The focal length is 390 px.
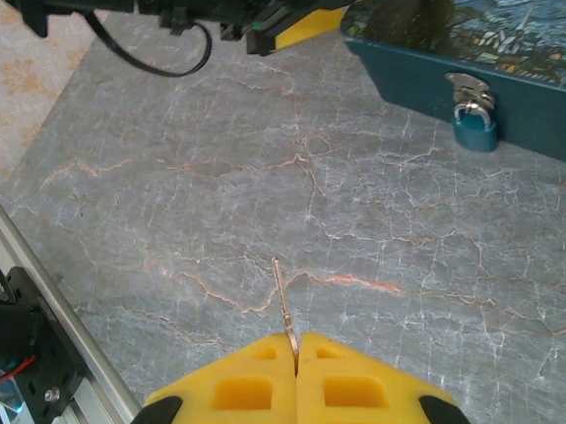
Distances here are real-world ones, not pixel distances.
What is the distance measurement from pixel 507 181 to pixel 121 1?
23.0cm

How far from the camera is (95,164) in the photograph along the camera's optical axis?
0.465 m

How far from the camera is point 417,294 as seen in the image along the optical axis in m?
0.232

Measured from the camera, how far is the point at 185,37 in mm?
448

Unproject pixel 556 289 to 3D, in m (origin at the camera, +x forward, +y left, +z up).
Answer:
(0.197, -0.145, -0.041)

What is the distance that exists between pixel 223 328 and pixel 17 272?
0.315 m

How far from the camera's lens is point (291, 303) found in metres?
0.275

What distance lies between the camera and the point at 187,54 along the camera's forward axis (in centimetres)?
43.5

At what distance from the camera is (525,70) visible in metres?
0.165

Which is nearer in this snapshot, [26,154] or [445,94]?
[445,94]

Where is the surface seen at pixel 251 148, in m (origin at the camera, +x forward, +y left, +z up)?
(0.341, 0.028, 0.056)

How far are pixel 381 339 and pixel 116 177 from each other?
33.6 cm

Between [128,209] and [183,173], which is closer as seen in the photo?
[183,173]

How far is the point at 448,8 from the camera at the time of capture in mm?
194

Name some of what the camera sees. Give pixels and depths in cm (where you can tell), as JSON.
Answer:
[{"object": "key", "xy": [283, 304]}, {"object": "small blue-teal padlock", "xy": [473, 127], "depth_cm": 21.2}, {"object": "dark-blue swirl-painted tin", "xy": [531, 34], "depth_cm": 16.8}]

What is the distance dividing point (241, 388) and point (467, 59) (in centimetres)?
18.0

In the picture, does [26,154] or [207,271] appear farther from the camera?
[26,154]

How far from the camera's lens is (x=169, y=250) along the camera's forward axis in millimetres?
356
